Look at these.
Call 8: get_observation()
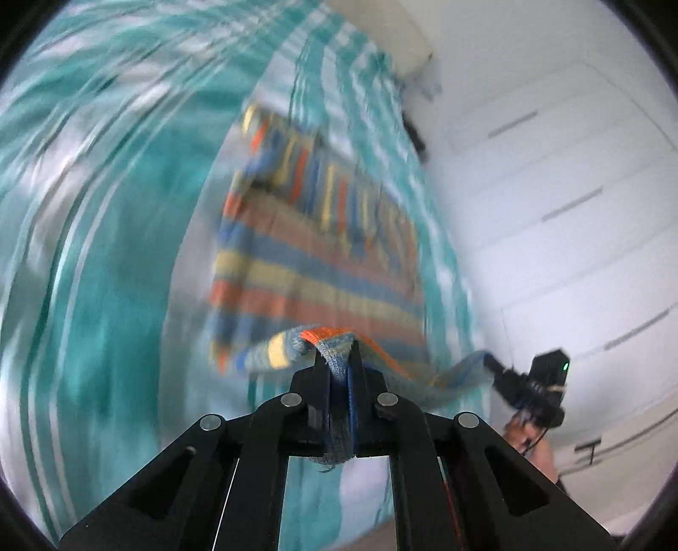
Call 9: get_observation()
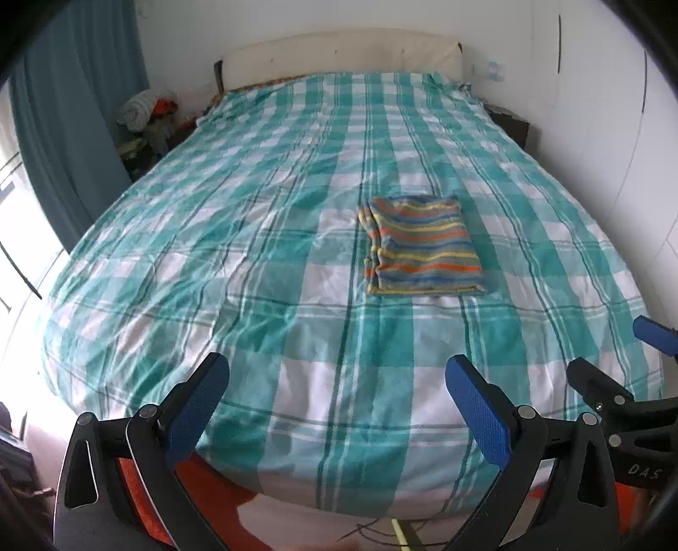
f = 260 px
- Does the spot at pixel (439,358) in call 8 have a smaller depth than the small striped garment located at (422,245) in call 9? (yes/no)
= no
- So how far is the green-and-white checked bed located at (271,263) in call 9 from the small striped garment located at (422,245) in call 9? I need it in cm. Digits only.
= 25.3
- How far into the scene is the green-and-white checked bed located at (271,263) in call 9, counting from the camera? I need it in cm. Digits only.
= 43.6
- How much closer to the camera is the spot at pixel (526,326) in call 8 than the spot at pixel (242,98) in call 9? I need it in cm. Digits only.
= 23.3
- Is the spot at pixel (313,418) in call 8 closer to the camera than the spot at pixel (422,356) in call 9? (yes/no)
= yes
